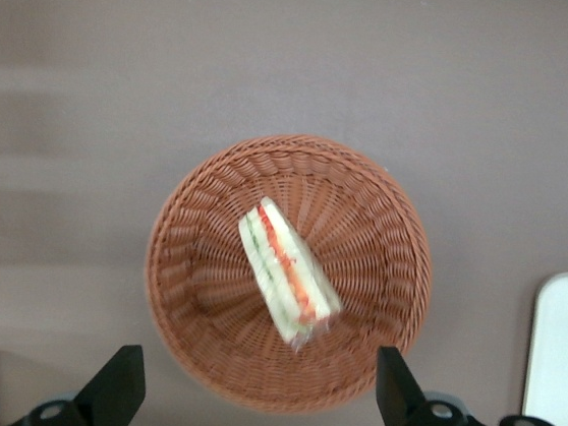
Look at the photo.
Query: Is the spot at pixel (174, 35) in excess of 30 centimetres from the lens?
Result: yes
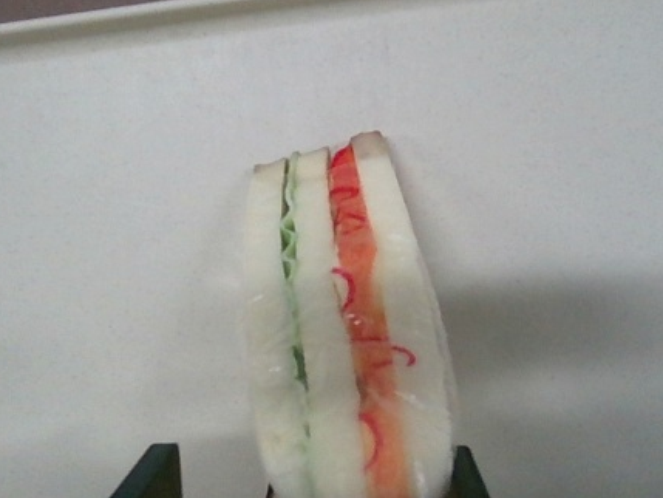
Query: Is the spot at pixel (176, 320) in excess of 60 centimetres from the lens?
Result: no
